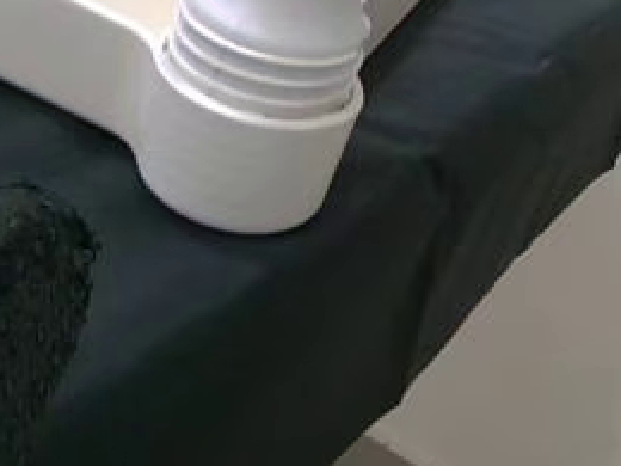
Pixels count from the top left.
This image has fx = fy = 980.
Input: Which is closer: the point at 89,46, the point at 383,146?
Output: Of the point at 89,46 and the point at 383,146, the one in front from the camera's view is the point at 89,46.
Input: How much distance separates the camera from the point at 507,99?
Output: In camera coordinates, the point at 507,99 has a depth of 41.1 cm.
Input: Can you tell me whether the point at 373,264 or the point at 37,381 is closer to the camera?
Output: Between the point at 373,264 and the point at 37,381, the one closer to the camera is the point at 37,381.
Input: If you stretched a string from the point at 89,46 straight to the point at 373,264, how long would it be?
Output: A string stretched from the point at 89,46 to the point at 373,264 would measure 11.6 cm.
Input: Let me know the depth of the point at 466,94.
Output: The depth of the point at 466,94 is 39.6 cm.
